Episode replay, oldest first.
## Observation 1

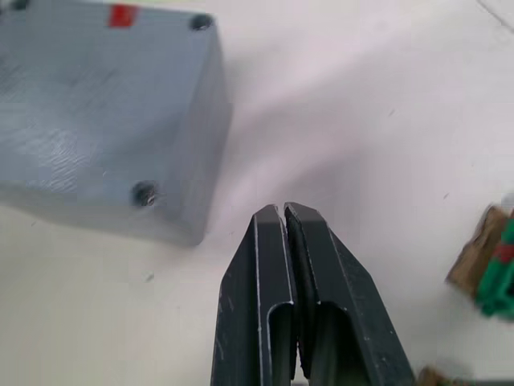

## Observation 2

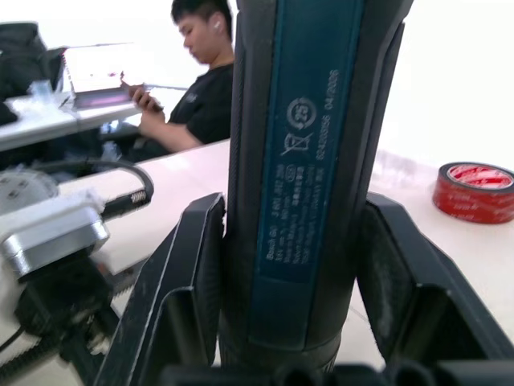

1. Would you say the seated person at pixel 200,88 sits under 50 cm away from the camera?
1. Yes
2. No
2
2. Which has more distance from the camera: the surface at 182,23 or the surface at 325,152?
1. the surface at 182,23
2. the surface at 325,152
1
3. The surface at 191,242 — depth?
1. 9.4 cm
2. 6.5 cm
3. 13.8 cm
2
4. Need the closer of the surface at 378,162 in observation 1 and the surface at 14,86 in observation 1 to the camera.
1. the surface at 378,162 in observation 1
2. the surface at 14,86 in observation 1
2
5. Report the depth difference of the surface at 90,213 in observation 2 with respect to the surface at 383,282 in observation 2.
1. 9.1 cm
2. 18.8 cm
1
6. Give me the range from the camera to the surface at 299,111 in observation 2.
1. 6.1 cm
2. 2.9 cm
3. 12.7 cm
1
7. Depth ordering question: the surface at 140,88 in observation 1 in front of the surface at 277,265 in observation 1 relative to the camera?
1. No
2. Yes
1
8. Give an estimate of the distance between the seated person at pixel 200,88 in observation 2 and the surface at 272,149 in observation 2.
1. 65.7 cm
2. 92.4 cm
2
